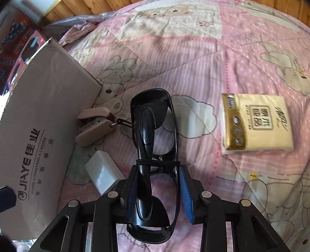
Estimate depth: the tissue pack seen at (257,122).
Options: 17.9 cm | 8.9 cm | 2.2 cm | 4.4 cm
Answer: 8.9 cm
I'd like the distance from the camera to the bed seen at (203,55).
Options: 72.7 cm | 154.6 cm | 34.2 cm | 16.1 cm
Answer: 16.1 cm
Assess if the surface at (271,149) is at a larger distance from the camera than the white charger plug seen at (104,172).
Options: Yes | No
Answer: No
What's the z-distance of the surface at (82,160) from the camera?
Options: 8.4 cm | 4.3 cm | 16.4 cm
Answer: 16.4 cm
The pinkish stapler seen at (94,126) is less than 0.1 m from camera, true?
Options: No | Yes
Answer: No
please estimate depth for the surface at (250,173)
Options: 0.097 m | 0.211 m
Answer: 0.097 m
